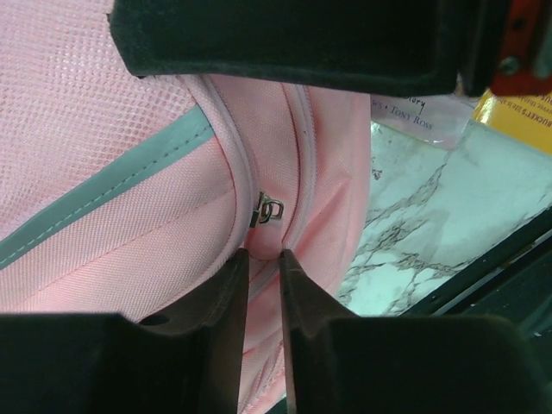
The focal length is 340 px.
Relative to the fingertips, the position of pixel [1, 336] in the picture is lower.
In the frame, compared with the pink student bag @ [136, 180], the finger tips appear lower.
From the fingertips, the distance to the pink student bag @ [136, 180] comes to 66 millimeters.
